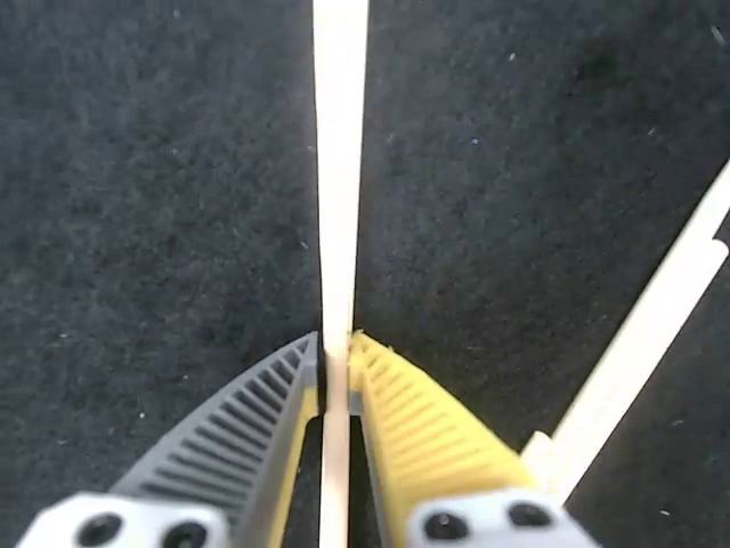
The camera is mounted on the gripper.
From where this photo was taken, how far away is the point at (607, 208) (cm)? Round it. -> 11
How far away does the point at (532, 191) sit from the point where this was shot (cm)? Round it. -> 11
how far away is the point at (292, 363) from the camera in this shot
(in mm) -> 114
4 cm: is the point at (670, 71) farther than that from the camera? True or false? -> true
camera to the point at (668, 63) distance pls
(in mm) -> 101
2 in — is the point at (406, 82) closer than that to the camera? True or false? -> false
